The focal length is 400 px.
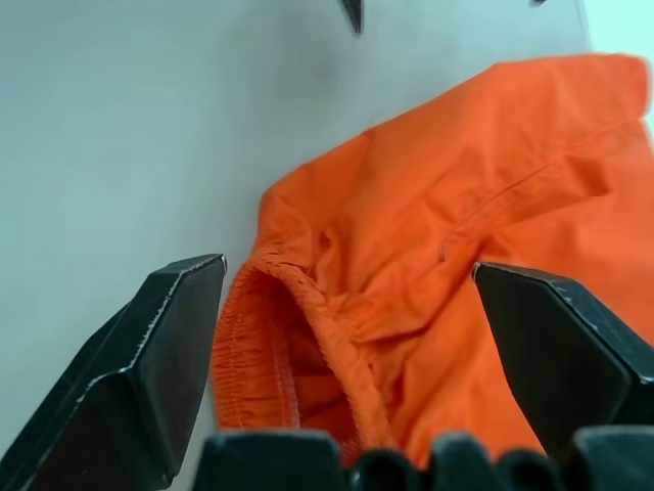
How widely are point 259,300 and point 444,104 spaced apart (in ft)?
0.47

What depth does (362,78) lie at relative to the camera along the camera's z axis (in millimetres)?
245

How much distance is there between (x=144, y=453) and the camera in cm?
6.2

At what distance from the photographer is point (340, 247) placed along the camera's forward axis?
170 mm

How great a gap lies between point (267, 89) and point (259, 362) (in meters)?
0.14

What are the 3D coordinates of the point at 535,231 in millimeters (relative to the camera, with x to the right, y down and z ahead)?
(109, -6, 203)

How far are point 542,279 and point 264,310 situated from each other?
3.80 inches

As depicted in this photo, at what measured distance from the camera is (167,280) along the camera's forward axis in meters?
0.07

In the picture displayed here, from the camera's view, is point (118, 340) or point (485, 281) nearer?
point (118, 340)

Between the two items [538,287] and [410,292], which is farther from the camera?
[410,292]

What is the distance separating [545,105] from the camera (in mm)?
224

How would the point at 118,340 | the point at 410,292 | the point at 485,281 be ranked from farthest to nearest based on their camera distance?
1. the point at 410,292
2. the point at 485,281
3. the point at 118,340

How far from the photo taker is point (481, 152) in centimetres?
20.3

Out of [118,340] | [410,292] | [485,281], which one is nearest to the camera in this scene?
[118,340]

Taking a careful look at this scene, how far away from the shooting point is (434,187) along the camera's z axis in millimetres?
186

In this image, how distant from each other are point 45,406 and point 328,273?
120 mm

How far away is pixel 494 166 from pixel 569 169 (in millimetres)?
55

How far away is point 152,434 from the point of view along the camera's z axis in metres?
0.06

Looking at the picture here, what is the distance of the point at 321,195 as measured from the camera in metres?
0.18

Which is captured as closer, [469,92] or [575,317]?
[575,317]

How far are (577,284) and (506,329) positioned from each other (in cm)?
1.9

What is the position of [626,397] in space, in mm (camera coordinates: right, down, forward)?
(43, 22, 57)

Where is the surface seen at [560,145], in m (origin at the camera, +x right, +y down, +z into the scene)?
(0.132, -0.054, 0.221)
